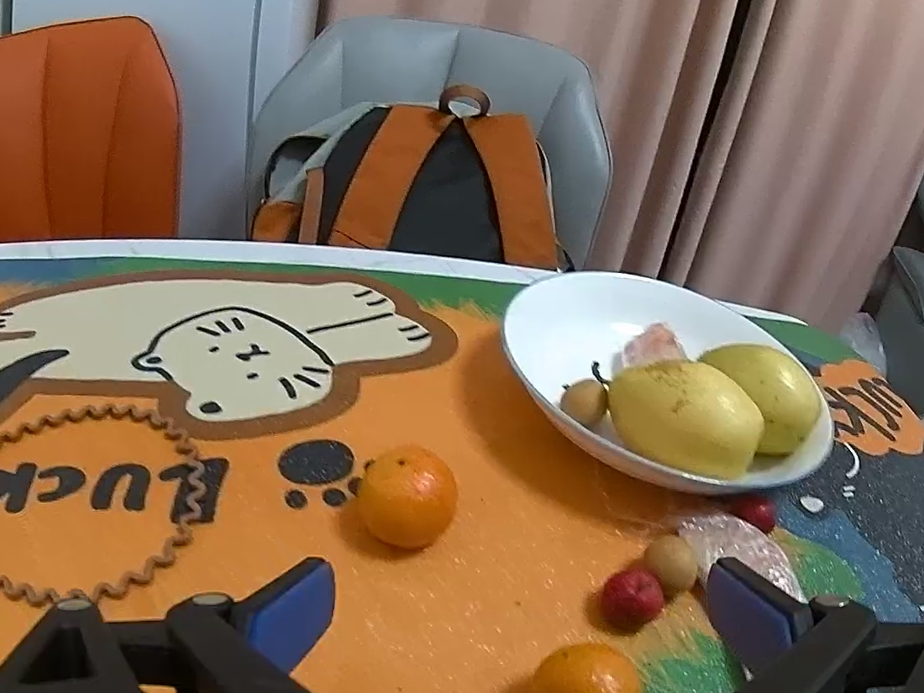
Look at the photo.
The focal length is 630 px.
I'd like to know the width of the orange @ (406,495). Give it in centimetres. ~4.0 centimeters
